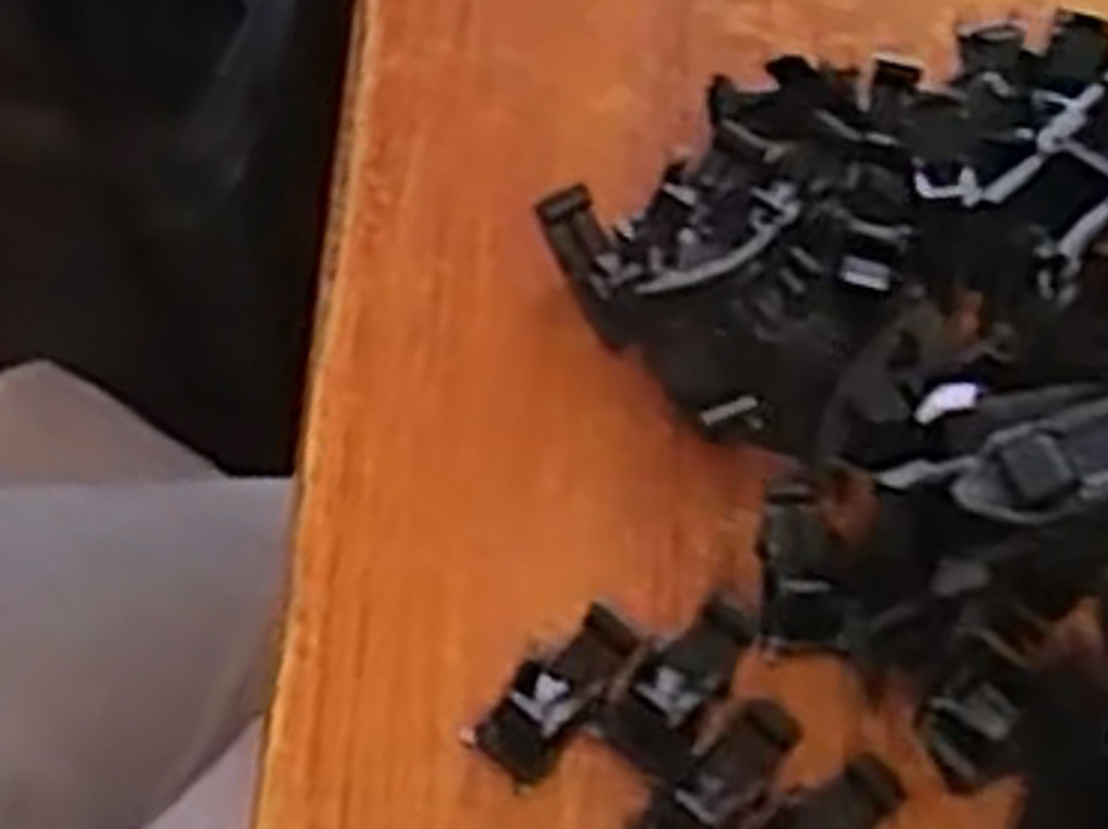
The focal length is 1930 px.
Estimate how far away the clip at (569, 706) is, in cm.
26.7
